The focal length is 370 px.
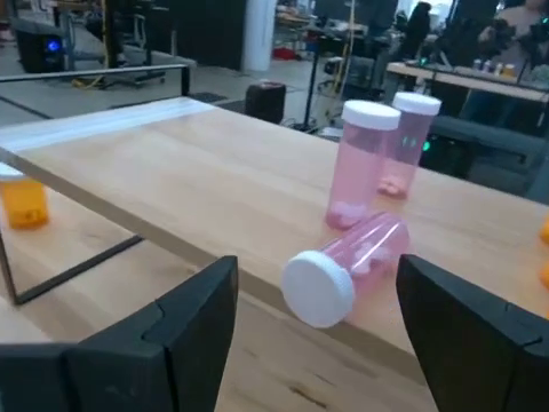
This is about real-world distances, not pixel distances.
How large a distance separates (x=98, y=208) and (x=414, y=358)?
167 millimetres

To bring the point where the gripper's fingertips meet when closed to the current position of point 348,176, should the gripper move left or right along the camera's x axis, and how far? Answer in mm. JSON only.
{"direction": "right", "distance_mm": 24}

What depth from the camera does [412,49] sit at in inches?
90.12

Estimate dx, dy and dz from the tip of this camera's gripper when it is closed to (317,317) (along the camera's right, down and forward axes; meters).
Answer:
(0.002, 0.021, 0.025)

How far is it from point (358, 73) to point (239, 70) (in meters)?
2.32

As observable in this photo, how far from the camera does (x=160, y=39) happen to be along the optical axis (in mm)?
4427

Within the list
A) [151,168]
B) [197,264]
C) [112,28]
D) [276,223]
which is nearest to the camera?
[197,264]

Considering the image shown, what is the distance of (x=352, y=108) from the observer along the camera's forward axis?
0.18m

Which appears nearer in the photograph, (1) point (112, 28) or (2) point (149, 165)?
(2) point (149, 165)

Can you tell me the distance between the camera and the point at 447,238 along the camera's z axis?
0.21 metres

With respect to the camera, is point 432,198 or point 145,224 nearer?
point 145,224

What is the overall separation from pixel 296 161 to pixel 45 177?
0.549ft

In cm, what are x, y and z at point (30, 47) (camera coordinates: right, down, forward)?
(-230.7, -149.6, 353.4)

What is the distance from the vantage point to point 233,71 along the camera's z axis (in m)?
4.88

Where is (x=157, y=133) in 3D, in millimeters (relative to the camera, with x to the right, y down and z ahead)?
(-94, -58, 299)

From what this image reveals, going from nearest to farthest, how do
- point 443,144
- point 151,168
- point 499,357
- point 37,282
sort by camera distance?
point 499,357
point 151,168
point 37,282
point 443,144

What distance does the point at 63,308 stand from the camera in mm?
318

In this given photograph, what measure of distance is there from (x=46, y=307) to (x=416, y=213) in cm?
30.8

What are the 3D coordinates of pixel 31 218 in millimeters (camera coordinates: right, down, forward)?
(-265, 13, 408)

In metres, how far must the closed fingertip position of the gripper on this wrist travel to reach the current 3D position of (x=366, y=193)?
0.09

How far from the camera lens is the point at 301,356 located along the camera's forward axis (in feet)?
1.00

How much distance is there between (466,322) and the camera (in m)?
0.07

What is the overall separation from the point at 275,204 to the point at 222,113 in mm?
196

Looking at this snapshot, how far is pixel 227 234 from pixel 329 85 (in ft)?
9.92

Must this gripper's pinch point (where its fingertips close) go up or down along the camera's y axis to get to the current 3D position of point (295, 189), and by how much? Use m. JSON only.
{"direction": "up", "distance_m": 0.030}

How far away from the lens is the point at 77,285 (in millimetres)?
345

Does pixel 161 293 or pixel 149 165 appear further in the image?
pixel 161 293
